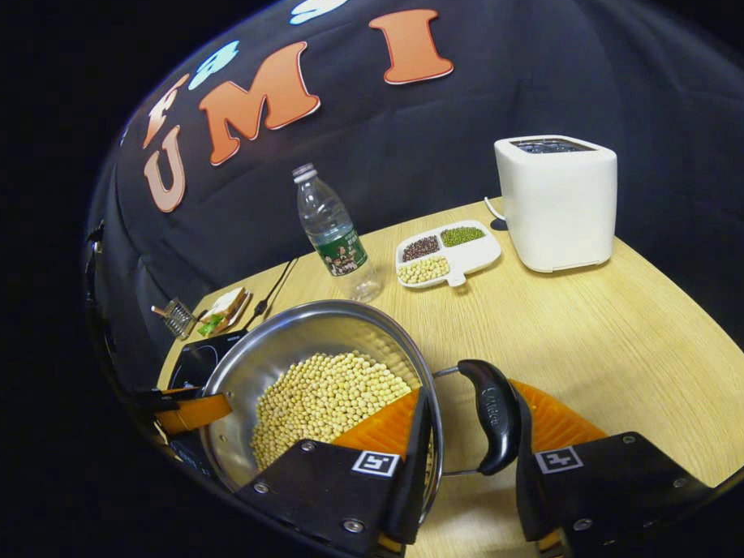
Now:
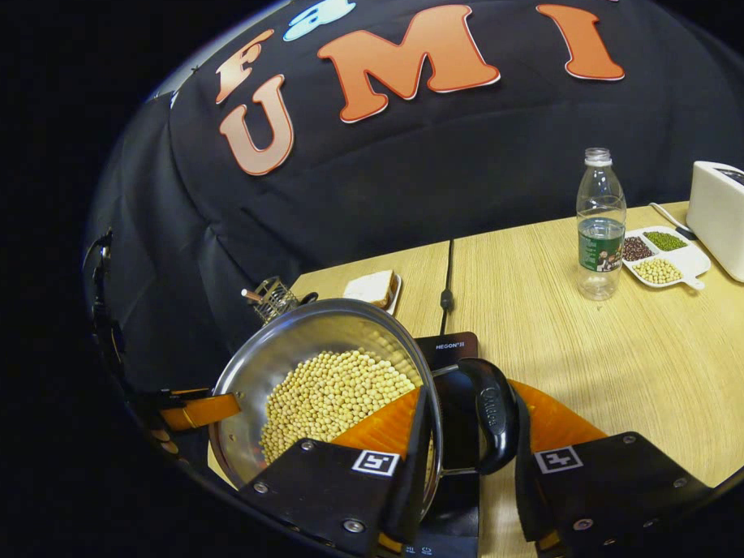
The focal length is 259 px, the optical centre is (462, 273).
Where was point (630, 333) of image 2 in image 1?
hidden
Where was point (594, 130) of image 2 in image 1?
[415, 134]
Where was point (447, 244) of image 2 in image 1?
[295, 260]
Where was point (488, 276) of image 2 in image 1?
[295, 288]
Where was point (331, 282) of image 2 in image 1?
[212, 300]
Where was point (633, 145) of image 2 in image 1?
[465, 141]
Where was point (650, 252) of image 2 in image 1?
[435, 250]
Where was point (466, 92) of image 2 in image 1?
[296, 124]
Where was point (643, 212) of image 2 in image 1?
[471, 209]
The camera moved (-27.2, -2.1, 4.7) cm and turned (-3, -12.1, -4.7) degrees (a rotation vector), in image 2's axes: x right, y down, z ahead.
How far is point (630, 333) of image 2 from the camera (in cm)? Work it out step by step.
Match in image 1: hidden, so can't triangulate
Depth ≈ 26.8 cm
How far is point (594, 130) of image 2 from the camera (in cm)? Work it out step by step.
Match in image 1: (415, 134)
Lens distortion: too large to triangulate
Depth ≈ 45.3 cm
